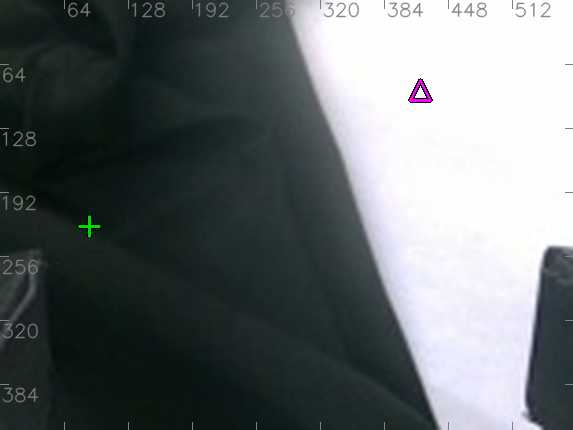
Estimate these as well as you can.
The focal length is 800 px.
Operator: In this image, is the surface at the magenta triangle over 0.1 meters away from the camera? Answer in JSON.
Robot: {"value": true}
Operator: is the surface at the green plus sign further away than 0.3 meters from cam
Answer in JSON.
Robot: {"value": false}
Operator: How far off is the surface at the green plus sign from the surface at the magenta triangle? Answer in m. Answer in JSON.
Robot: {"value_m": 0.084}
